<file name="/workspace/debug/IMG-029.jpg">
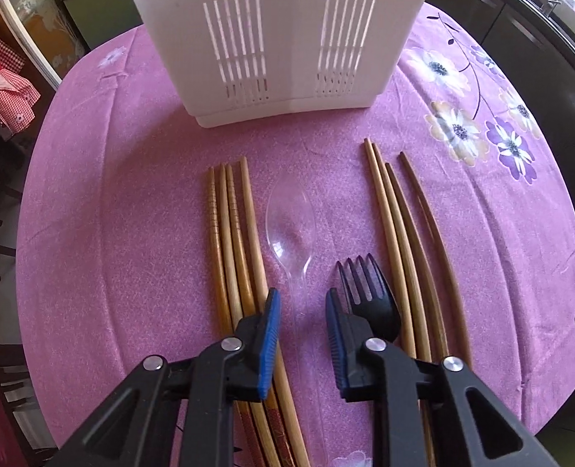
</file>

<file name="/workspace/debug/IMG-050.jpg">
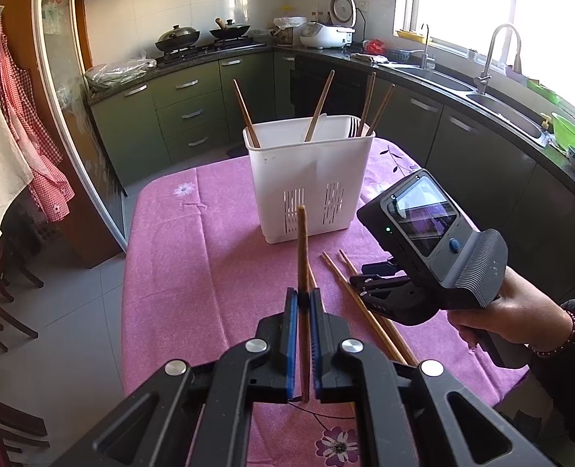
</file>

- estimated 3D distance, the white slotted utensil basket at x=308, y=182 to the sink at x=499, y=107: 1200 mm
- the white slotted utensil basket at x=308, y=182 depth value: 290 mm
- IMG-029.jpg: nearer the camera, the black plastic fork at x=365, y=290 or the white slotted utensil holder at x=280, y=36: the white slotted utensil holder
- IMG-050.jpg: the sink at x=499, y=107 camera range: 775 mm
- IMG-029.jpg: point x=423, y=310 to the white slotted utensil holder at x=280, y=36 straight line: 165 mm
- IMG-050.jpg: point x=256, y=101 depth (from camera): 1704 mm
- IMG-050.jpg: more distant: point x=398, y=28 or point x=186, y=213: point x=398, y=28
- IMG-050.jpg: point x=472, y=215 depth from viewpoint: 821 mm
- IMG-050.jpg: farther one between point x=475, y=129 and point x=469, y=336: point x=475, y=129
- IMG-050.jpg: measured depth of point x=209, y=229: 388 mm
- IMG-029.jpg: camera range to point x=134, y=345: 128 mm
